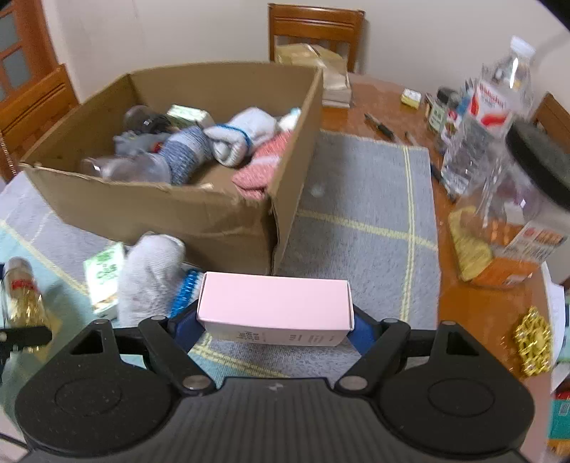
What depth would a depth sensor at the camera report for point (273, 178)?

5 inches.

What depth would a depth sensor at the camera report for point (135, 197)?

6 inches.

What depth would a depth sensor at the camera report for point (122, 286)?

6 inches.

What depth would a depth sensor at the camera report for point (159, 244)?

7 inches.

What depth would a depth sensor at the camera report for point (164, 342)?

3 inches.

What depth would a depth sensor at the camera report for point (479, 332)?

7 inches.

If you stretched a string from point (164, 342) straight to point (135, 197), how long would it be?

4 inches.

How far from the camera would you say point (452, 115) is?

11 inches.

